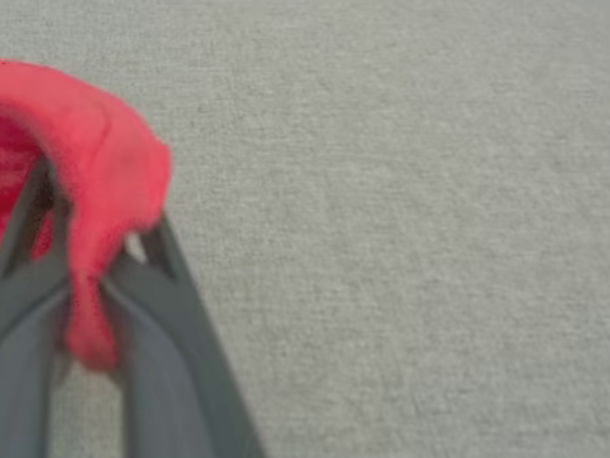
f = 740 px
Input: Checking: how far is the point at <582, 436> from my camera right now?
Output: ~23.6 centimeters
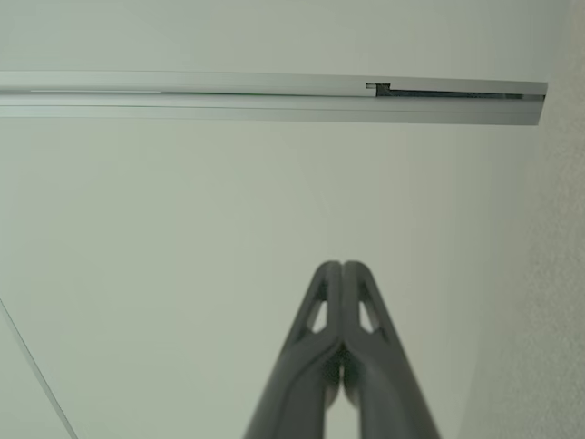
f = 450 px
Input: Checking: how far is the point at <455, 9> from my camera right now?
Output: ~58.2 centimeters
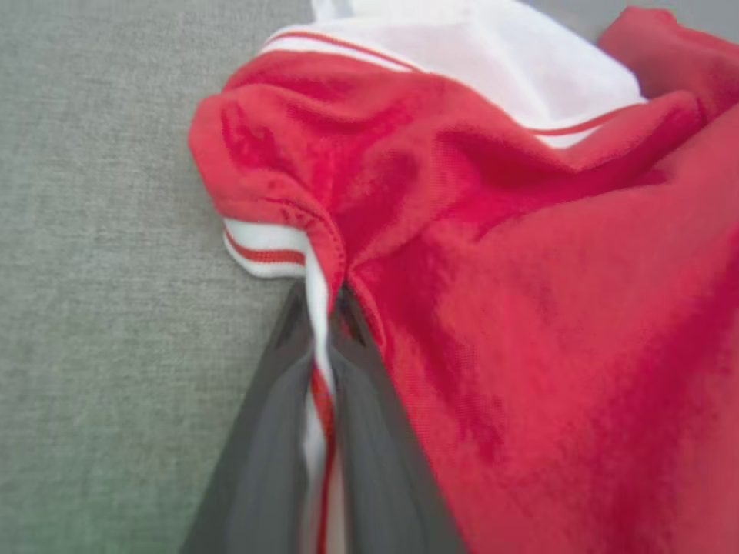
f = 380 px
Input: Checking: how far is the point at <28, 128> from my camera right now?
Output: ~10.0 centimeters
